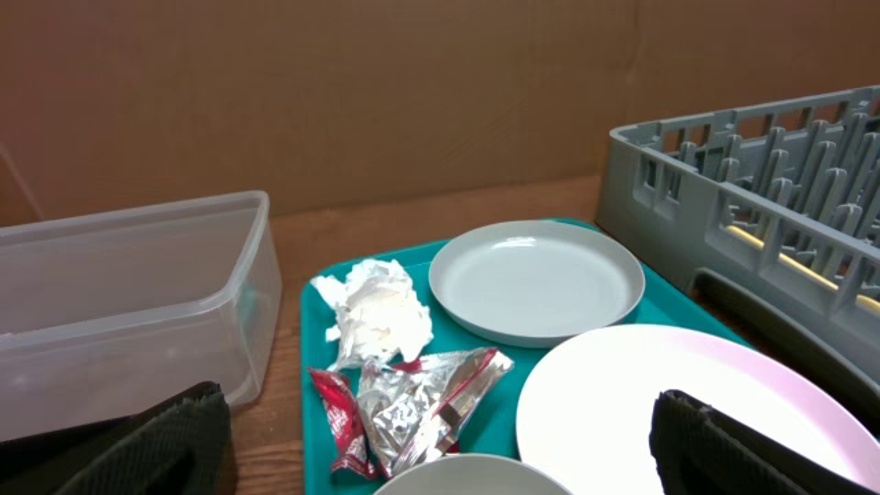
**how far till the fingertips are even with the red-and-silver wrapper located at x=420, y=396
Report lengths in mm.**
136 millimetres forward.

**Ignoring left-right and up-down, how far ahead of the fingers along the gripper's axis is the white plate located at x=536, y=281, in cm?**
Roughly 29.3 centimetres.

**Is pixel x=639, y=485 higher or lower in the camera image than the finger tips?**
Pixel x=639, y=485 is lower in the camera image.

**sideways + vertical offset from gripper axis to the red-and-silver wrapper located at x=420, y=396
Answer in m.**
It's 0.013 metres to the left and 0.130 metres down in the gripper's frame.

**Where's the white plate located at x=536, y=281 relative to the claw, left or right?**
Right, judging by the image.

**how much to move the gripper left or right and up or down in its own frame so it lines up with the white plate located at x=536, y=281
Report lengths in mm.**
Aligning the claw with the white plate located at x=536, y=281 in the end effector's frame takes 88 millimetres to the right and 139 millimetres down.

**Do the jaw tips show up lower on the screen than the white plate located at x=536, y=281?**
Yes.

